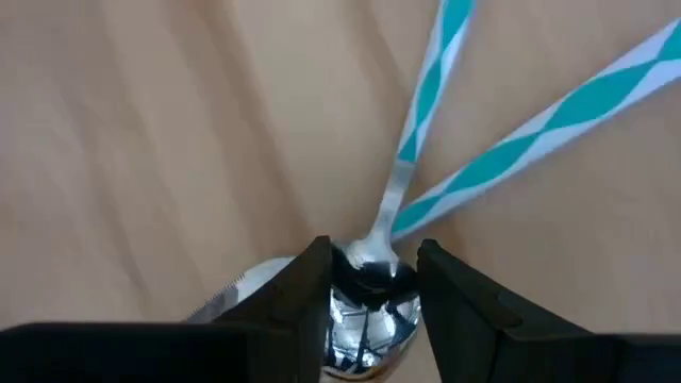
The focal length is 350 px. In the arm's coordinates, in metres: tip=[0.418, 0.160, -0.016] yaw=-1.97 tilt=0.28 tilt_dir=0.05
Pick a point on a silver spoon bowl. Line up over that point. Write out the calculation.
Silver spoon bowl: at (366, 309)
Going straight down, the gripper lands at: (375, 252)
Gap right in the picture: about -0.002 m
Gap up in the picture: about -0.013 m
Picture right, in the arm's axes = (cos(yaw), sin(yaw)) = (cos(-1.97), sin(-1.97)) = (-0.389, -0.921)
Picture up, in the arm's axes = (-sin(yaw), cos(yaw)) = (0.921, -0.389)
Move = gap right * picture right + gap up * picture up = -0.002 * (-0.389, -0.921) + (-0.013) * (0.921, -0.389) = (-0.011, 0.007) m
New position = tip + move = (0.418, 0.160) + (-0.011, 0.007) = (0.407, 0.167) m
Distance to move = sqrt((-0.011)^2 + 0.007^2) = 0.013 m
Lined up to begin with (within 0.02 m)? 0.013 < 0.02, so yes
